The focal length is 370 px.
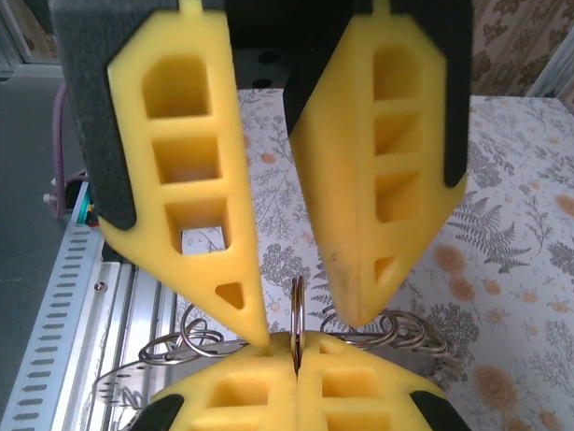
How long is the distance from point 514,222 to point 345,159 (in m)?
0.515

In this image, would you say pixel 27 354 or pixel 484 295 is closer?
pixel 27 354

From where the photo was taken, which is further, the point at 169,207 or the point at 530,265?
the point at 530,265

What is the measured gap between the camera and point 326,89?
3.20 inches

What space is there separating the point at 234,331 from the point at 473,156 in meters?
0.600

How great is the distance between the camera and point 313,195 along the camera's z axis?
9.9 cm

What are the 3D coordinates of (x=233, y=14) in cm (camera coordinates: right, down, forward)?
(-1.3, -5.0, 9.0)

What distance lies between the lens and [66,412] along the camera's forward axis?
0.309 meters

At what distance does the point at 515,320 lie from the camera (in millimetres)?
401

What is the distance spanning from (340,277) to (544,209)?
55.8cm

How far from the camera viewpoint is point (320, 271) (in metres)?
0.417

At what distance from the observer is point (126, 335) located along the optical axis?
354mm

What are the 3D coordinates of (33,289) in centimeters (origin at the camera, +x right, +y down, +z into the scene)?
(-25.9, 7.5, 37.2)

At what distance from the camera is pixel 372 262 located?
0.074 metres

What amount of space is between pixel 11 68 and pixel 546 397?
2.793 ft

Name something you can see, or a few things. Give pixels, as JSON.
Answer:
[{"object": "keyring", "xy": [297, 319]}]

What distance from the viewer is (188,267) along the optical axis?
65 mm

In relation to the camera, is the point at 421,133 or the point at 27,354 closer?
the point at 421,133
